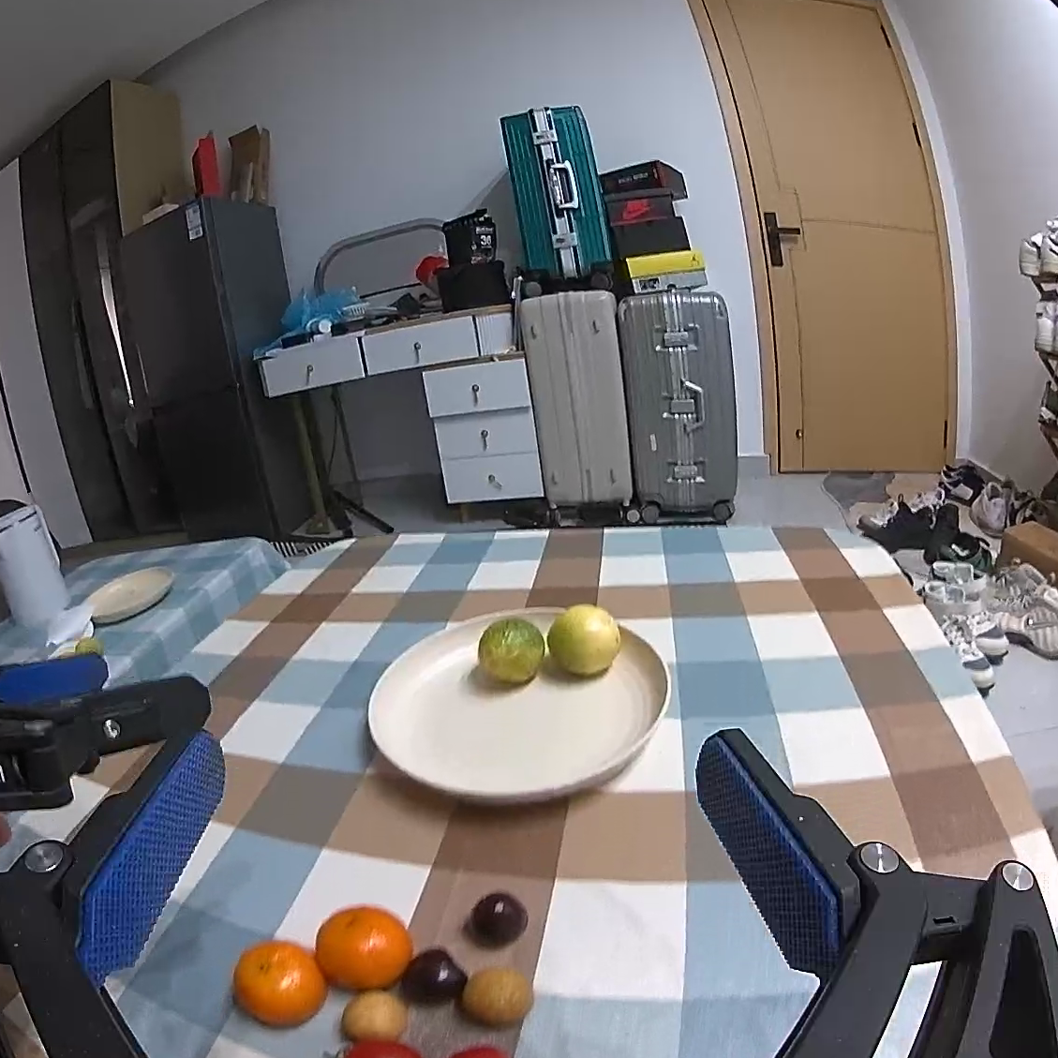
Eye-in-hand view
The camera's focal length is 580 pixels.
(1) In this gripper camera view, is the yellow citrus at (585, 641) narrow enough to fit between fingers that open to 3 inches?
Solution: yes
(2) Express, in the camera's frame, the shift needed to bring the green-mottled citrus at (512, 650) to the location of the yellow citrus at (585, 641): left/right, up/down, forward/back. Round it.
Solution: right 2 inches, then up 0 inches, then back 0 inches
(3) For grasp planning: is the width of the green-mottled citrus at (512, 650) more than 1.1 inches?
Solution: yes
